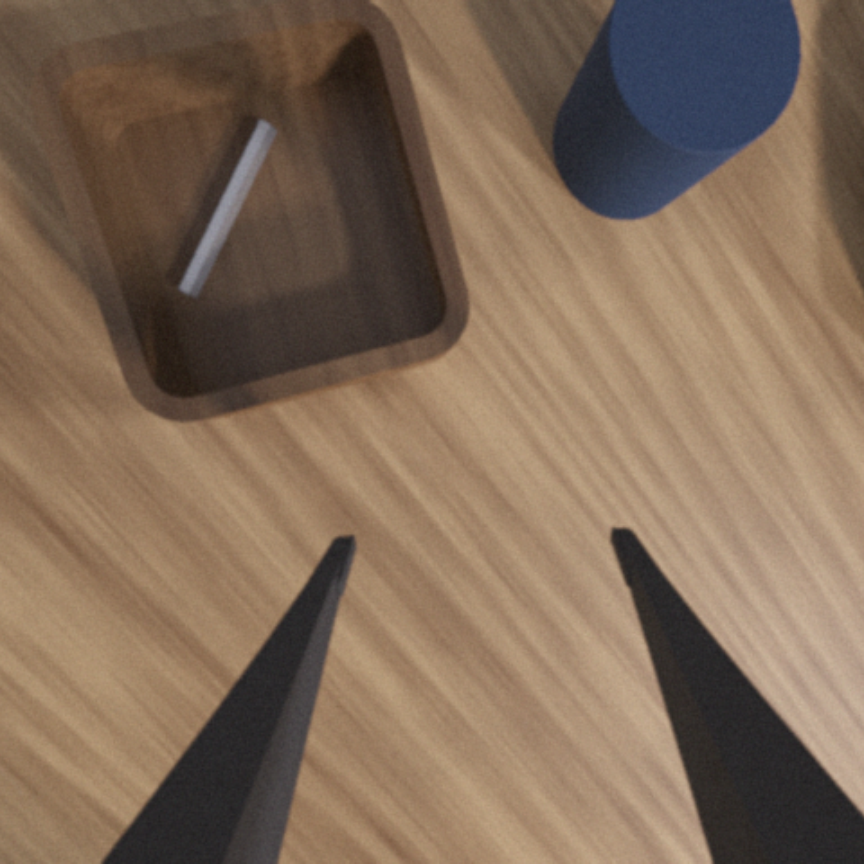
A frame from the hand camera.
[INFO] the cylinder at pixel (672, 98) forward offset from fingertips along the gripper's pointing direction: 1.9 inches.
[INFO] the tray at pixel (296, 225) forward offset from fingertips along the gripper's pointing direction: 3.0 inches.
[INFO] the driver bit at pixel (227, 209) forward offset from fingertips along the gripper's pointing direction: 2.8 inches.
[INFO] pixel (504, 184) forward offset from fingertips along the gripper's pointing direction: 3.7 inches.
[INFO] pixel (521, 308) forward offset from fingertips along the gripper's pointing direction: 3.0 inches.
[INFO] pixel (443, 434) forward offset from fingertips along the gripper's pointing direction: 2.1 inches.
